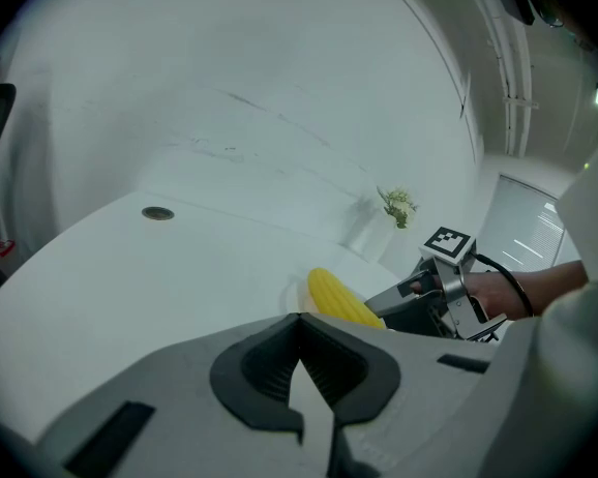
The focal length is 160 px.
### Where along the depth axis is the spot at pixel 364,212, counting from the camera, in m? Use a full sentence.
Relative to the camera, the spot at pixel 364,212 sits at a depth of 0.699 meters.

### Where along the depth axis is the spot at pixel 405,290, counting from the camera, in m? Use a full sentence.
Relative to the camera, the spot at pixel 405,290 sits at a depth of 0.195 meters.

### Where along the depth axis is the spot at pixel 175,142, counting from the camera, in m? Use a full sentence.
Relative to the camera, the spot at pixel 175,142 sits at a depth of 0.307 meters.

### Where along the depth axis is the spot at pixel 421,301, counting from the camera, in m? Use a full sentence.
Relative to the camera, the spot at pixel 421,301 sits at a depth of 0.183 meters.

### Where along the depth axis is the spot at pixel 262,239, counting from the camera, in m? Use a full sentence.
Relative to the camera, the spot at pixel 262,239 sits at a depth of 0.395 meters.

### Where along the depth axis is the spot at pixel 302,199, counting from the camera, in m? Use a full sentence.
Relative to the camera, the spot at pixel 302,199 sits at a depth of 0.541 meters.

